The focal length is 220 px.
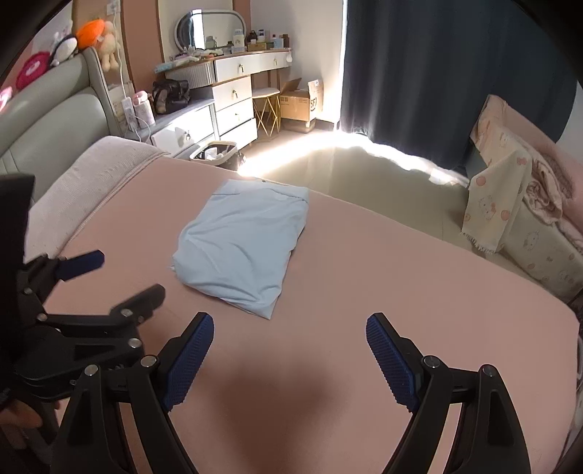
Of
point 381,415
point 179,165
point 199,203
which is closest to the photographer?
point 381,415

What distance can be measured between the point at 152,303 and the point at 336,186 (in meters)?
1.27

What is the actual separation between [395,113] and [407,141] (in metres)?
0.22

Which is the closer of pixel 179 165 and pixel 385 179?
pixel 179 165

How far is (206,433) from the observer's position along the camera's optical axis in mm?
209

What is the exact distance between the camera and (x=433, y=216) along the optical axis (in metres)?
1.10

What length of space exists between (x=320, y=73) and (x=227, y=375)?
186.2 cm

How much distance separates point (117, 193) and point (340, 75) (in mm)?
1632

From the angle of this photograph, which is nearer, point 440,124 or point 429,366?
point 429,366

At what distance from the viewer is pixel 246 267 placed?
1.009ft

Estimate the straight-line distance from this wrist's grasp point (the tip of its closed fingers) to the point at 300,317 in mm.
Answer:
185

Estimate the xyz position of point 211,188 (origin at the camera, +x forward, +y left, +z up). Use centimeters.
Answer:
(48.0, 18.3, 14.8)

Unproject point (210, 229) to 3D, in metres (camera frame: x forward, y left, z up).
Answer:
(0.330, 0.124, 0.036)

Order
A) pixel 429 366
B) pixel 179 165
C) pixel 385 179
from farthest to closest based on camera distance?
pixel 385 179, pixel 179 165, pixel 429 366

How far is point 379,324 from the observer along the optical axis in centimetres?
9.8

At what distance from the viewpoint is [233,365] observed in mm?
268

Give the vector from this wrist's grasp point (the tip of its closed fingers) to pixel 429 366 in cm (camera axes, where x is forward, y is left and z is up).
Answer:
(-6.3, -5.2, -0.7)

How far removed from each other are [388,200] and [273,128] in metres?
0.99

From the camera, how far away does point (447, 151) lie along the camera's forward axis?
1195 millimetres

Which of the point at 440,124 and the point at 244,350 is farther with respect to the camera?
the point at 440,124

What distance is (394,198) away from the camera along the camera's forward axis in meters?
1.21

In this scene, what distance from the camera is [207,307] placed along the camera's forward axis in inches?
12.40

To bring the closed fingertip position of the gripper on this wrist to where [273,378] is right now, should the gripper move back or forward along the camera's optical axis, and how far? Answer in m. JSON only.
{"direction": "forward", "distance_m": 0.129}

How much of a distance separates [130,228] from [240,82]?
42.46 inches

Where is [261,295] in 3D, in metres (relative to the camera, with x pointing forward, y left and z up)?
(0.306, 0.041, -0.058)

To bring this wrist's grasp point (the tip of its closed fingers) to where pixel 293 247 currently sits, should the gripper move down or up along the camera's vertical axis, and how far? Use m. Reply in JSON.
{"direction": "up", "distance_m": 0.045}

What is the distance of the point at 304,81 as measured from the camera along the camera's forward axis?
1.38m
